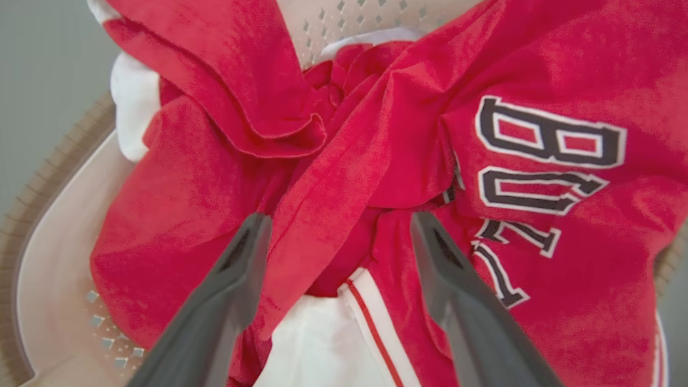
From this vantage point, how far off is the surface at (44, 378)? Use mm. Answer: 153 millimeters.
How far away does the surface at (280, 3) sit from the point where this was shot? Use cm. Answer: 19.9 centimeters.
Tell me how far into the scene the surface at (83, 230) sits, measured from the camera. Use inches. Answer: 7.2 inches.
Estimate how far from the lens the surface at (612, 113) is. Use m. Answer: 0.141 meters.
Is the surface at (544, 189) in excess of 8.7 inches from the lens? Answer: No.
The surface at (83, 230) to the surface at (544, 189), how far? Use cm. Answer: 23.4 centimeters.
